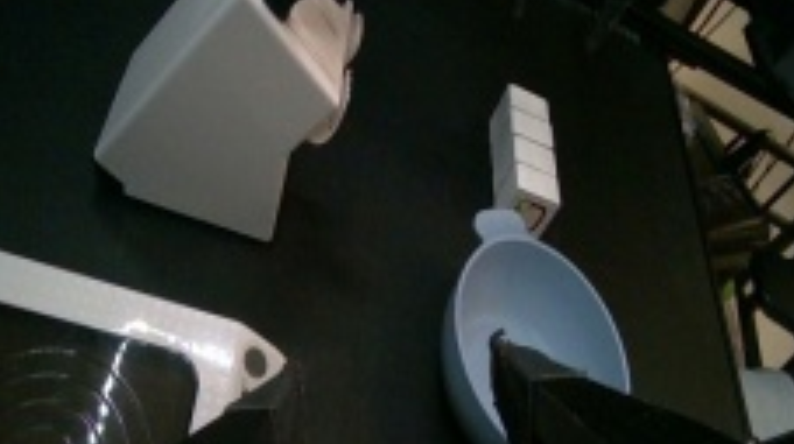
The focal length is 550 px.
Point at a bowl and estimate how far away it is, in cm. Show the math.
Position in the image: (515, 284)
Opposite edges: (446, 386), (586, 276)
Span in pixels = √((586 − 446)² + (386 − 276)²) = 178 px
Physical span ≈ 11.4 cm
Depth = focal length × physical span / span in pixels = 550 × 11.4 / 178 = 35.2 cm
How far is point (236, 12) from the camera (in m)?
0.25
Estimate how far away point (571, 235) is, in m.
0.46
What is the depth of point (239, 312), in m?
0.33
